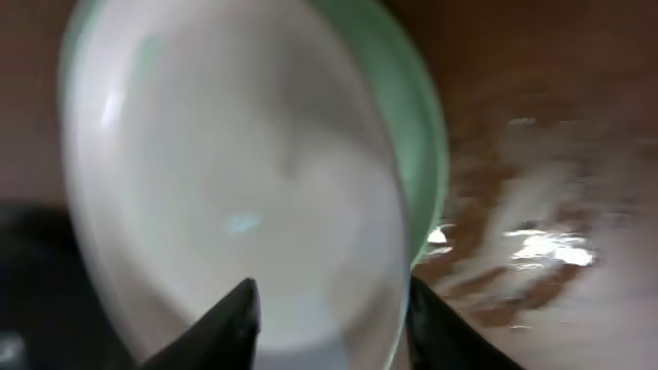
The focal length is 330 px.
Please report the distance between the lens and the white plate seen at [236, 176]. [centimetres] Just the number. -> 18.7
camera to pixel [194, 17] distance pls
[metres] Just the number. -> 0.165
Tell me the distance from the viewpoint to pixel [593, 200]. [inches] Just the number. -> 5.6
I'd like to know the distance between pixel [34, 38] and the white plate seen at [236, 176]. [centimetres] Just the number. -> 15.7
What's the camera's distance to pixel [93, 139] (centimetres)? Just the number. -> 20.8
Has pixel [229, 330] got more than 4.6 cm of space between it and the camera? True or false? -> True
